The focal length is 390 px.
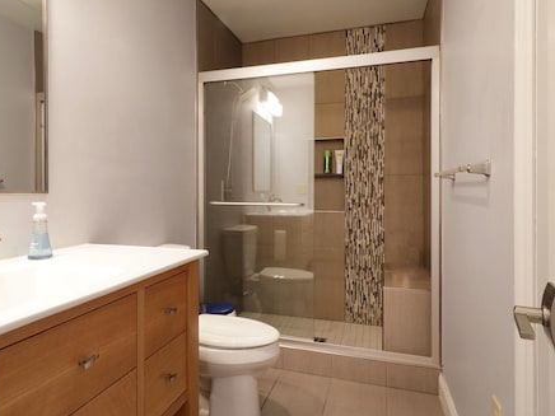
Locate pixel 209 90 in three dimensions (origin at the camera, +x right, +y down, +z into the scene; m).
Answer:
(-0.49, -0.82, 2.66)

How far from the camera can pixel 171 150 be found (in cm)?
230

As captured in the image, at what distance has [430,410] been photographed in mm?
2126

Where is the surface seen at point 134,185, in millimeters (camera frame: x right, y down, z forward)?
(-741, -118, 1922)

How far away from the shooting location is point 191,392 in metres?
1.40

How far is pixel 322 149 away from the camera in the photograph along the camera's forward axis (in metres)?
3.24

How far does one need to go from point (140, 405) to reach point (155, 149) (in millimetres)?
1417

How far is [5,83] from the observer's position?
4.01 ft

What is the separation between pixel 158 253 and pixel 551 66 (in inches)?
46.0

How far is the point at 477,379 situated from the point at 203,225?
178cm

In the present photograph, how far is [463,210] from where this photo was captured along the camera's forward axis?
5.57 feet

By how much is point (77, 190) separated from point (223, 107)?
53.7 inches

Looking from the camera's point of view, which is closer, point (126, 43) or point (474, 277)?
point (474, 277)

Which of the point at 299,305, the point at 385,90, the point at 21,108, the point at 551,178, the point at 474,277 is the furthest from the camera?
the point at 385,90

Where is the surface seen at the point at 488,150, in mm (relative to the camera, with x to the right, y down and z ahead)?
(658, -184, 1321)

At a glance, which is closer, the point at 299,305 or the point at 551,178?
the point at 551,178

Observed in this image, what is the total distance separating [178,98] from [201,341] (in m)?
1.49

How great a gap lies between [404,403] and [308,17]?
2.65m

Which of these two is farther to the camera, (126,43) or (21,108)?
(126,43)

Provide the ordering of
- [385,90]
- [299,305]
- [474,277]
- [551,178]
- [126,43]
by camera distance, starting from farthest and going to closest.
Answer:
[385,90]
[299,305]
[126,43]
[474,277]
[551,178]

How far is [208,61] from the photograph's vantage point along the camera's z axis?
2.76 meters

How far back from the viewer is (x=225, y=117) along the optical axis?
2.65m

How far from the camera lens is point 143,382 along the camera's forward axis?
1.09 meters
